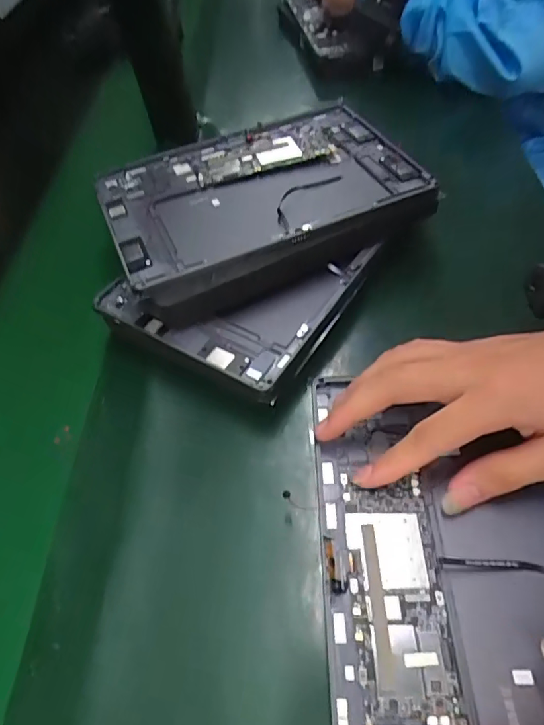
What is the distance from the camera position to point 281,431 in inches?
13.33

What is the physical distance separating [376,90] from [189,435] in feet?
1.405

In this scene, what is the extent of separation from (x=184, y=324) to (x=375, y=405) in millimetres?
156

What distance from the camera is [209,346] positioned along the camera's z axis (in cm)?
35.1

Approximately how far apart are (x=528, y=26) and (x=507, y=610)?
19.97 inches

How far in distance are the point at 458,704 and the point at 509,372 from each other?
15.7 centimetres

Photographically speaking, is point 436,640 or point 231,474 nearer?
point 436,640

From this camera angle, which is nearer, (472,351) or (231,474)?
(472,351)

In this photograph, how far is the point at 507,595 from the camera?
0.801 ft

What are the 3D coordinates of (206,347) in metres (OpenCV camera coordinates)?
(-0.046, -0.011, 0.351)

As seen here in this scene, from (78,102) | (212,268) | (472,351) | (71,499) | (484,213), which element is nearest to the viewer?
(472,351)

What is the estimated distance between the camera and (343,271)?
38.5 cm

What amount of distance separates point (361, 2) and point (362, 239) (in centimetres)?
25.7

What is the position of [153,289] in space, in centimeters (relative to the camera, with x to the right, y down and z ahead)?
(-8.3, -5.1, 34.7)

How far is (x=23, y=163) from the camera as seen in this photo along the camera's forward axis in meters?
1.128

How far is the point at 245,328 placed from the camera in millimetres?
361

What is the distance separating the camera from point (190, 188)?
1.348ft

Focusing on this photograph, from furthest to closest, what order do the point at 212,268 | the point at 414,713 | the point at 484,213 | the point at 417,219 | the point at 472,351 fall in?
the point at 484,213 > the point at 417,219 > the point at 212,268 > the point at 472,351 > the point at 414,713

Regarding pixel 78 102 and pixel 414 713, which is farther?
pixel 78 102

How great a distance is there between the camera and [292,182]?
16.20 inches

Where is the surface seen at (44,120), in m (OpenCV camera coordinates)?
(-0.470, -0.499, 1.021)

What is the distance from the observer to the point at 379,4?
46.6 cm

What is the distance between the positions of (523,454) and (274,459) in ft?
0.484
